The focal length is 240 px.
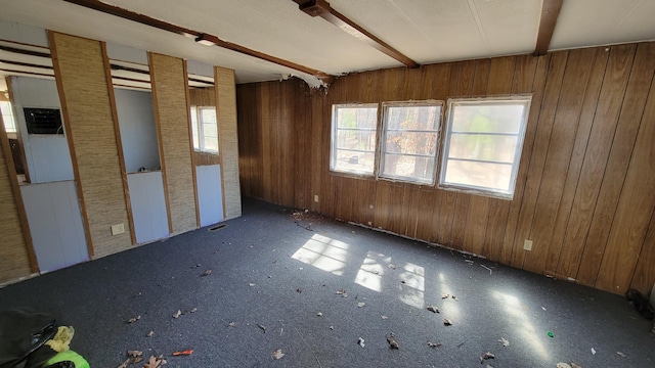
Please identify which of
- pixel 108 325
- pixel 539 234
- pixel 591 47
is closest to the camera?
pixel 108 325

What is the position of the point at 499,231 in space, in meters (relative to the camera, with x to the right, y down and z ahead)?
(2.06, 0.57, 2.90)

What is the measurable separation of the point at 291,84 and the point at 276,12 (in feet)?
8.66

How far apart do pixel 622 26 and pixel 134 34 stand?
4.14 m

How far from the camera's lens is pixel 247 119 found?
5.12 meters

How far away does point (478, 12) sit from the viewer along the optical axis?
1.72m

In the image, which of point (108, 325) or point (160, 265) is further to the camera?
point (160, 265)

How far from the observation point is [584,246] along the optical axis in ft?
8.20

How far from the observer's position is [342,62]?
3123 mm

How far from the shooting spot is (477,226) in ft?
9.93

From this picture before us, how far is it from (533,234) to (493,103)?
155 cm

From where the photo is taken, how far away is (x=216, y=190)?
3.92 m

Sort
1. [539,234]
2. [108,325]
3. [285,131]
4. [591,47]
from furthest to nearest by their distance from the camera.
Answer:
1. [285,131]
2. [539,234]
3. [591,47]
4. [108,325]

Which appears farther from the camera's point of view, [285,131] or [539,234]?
[285,131]

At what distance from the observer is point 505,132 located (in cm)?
277

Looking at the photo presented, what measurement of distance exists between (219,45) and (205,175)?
1948mm

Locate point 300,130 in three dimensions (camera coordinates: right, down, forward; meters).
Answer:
(-0.49, -0.97, 4.38)

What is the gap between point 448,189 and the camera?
3166 millimetres

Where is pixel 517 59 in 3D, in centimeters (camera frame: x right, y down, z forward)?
(201, -132, 257)

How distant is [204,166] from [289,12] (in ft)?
8.80

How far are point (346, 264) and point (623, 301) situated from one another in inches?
105

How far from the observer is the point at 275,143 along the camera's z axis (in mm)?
4754
